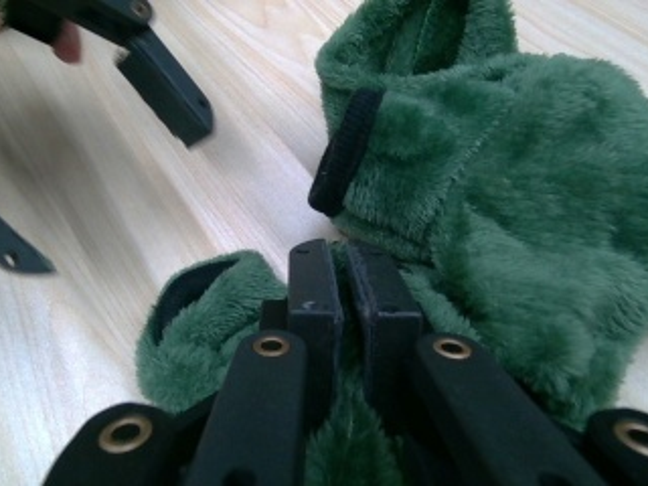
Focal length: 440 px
does the surface at (630, 84) sit closer to the lens than the surface at (112, 320) does
Yes or no?
=> Yes
does the surface at (195, 391) sit closer to the lens than the surface at (140, 57) does
Yes or no?
=> Yes
does the surface at (325, 256) sit closer to the lens than the surface at (412, 120) does
Yes or no?
=> Yes
Distance of the surface at (634, 90) from camera < 19 centimetres? Yes or no?
=> Yes
Report the point-to-point distance between the surface at (412, 120) and the surface at (140, 57). Write numbers in words.
=> Ten centimetres
